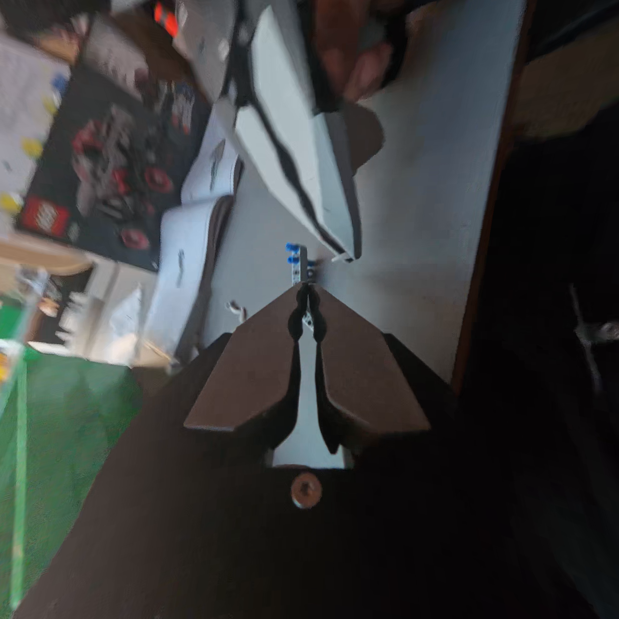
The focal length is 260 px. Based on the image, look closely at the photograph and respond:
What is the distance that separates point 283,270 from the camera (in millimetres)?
209

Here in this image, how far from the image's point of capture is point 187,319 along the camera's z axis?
25.4 cm

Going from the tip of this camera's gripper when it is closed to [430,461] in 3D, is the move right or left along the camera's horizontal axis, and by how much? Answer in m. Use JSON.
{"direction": "right", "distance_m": 0.027}

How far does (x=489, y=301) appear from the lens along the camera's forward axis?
239mm

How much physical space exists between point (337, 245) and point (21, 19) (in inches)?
5.84

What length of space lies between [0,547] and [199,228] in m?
0.39

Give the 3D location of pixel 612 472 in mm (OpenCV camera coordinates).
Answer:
(217, 116, 186)

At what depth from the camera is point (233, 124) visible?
151 mm

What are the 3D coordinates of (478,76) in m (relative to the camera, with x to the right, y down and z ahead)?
(0.094, -0.130, 0.145)

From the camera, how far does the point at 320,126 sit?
0.11m

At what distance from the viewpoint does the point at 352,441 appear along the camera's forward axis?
0.07 meters

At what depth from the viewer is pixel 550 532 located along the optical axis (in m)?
0.20

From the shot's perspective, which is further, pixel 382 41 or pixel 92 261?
pixel 92 261

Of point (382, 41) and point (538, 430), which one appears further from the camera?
point (538, 430)

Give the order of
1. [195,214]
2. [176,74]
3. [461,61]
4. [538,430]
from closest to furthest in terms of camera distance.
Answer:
1. [461,61]
2. [538,430]
3. [195,214]
4. [176,74]

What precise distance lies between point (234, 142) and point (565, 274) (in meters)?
0.26

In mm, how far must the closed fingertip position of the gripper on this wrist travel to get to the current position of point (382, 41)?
150

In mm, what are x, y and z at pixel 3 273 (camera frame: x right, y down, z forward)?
(-1493, -175, 1267)

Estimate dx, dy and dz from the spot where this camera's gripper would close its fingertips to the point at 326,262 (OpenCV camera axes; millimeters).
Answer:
(12, -18, 31)

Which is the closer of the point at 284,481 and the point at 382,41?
the point at 284,481

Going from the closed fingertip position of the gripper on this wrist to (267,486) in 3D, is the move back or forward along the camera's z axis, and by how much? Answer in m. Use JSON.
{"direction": "back", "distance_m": 0.102}

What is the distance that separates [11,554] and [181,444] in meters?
0.41

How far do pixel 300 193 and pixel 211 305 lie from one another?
6.59 inches

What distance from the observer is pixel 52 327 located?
1.41 metres

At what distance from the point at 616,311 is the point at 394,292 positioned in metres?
0.14

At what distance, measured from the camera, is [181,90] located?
345 millimetres

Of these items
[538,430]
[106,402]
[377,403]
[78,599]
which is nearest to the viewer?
[78,599]
